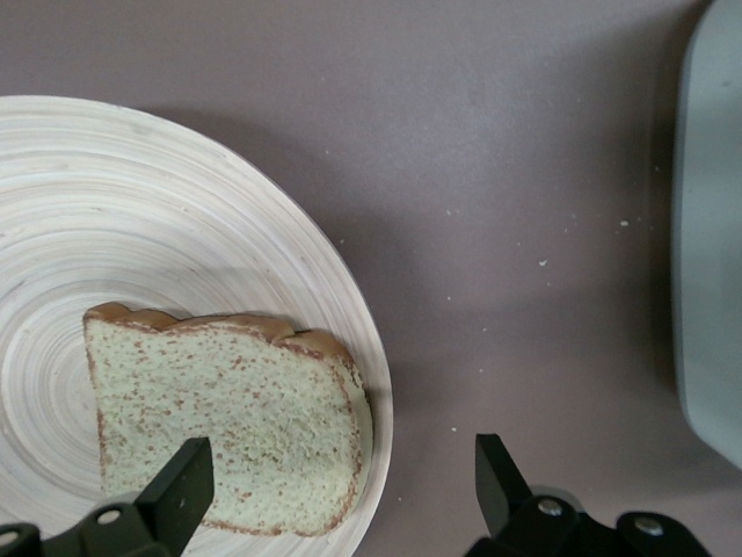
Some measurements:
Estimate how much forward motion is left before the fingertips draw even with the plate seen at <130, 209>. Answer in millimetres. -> 61 millimetres ahead.
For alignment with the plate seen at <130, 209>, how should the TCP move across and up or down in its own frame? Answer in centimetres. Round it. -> To line the gripper up with the plate seen at <130, 209> in its own frame, it should move 10 centimetres left and 9 centimetres up.
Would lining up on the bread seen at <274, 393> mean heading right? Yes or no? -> no
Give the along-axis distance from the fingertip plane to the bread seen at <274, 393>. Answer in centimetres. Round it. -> 5 centimetres ahead.
